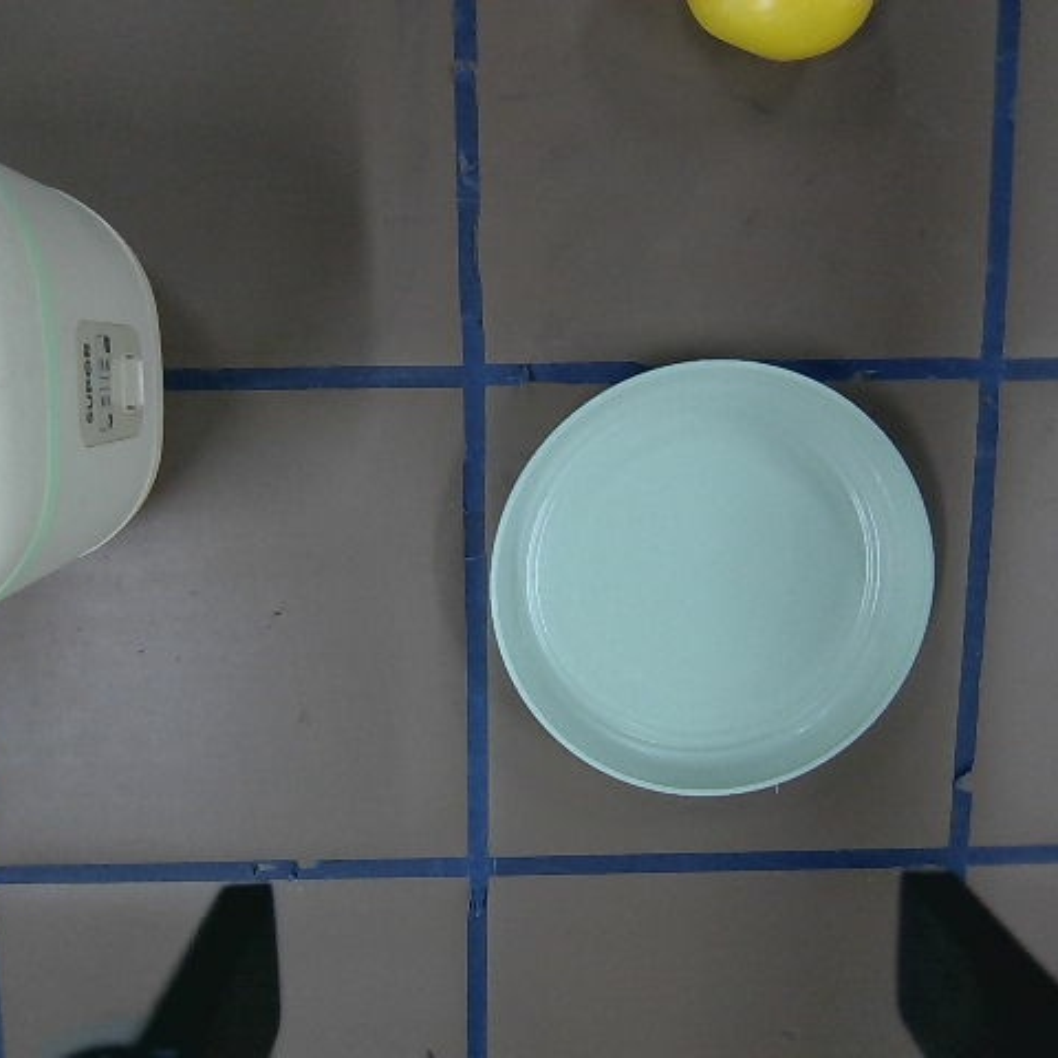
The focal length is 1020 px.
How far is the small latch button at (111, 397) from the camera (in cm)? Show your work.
Actual size ~ 4.3 cm
Edge pixels: (111, 325), (111, 441)
Size in pixels = 441 - 325 = 116 px
Depth = focal length * actual size / size in pixels = 1020 * 4.3 / 116 = 37.8 cm
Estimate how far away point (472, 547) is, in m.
0.484
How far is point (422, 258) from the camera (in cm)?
46.2
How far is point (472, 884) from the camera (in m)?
0.511
